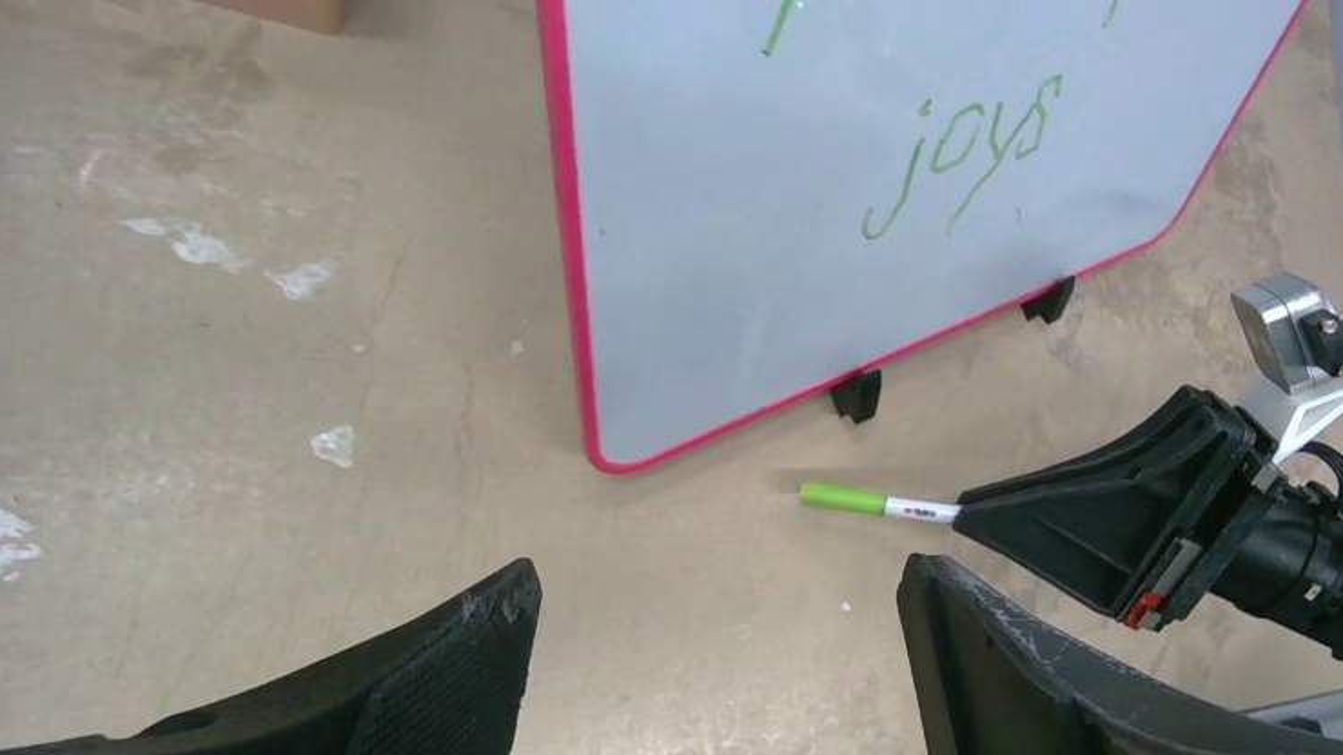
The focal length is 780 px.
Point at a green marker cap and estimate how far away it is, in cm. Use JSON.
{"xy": [832, 498], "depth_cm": 39.3}
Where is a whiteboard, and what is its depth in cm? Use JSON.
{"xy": [848, 167], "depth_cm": 29.0}
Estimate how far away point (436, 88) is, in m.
0.348
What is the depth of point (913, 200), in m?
0.326
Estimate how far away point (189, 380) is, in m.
0.297
